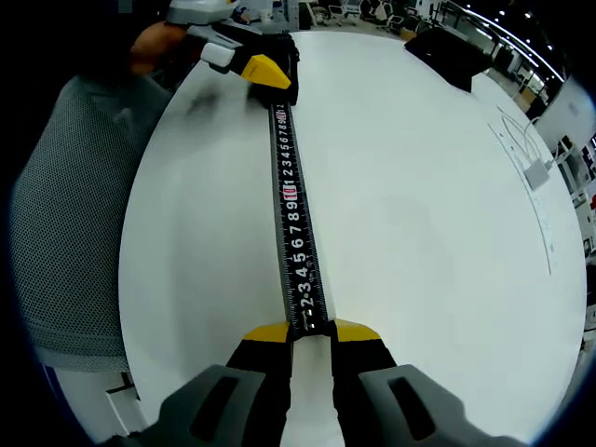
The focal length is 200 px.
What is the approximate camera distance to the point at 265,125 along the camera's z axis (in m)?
0.189

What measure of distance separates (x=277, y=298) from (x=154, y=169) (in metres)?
0.206

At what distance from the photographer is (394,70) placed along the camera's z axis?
250 millimetres

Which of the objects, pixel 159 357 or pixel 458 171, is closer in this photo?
pixel 159 357

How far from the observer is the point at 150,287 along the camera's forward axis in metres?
0.132

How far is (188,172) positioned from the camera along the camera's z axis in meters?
0.172

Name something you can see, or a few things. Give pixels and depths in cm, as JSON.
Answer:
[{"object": "blade", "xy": [290, 214], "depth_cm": 13.9}]

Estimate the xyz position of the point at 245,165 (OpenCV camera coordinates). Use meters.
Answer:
(-0.056, -0.059, 0.170)

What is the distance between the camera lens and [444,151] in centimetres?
17.8

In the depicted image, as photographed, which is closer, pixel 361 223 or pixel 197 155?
pixel 361 223

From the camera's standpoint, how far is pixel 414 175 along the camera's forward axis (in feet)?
0.540

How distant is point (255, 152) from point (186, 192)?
0.078 metres

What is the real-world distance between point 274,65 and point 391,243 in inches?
7.68

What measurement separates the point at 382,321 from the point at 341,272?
0.048 metres

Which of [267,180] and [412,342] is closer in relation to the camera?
[412,342]

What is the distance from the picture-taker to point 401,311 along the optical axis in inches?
4.93

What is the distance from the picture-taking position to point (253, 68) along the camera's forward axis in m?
0.139

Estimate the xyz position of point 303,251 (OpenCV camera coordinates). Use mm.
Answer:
(-2, 15, 129)
